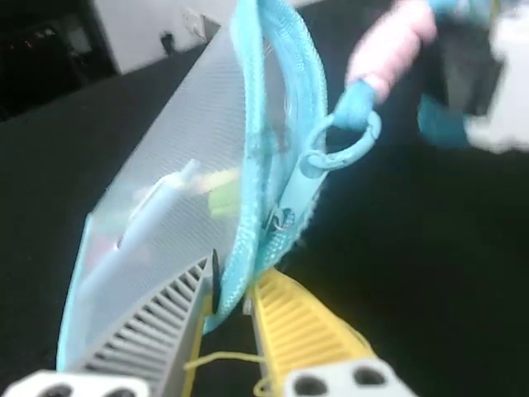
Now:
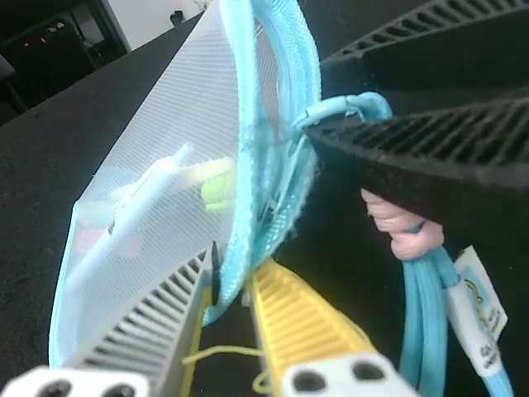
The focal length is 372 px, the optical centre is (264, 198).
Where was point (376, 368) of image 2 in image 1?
on the gripper
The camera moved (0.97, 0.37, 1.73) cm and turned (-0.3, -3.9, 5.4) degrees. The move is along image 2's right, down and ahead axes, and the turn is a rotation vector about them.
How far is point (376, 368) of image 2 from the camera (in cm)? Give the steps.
Same point in image 1: it moves with the camera, so can't triangulate
Depth ≈ 6.8 cm
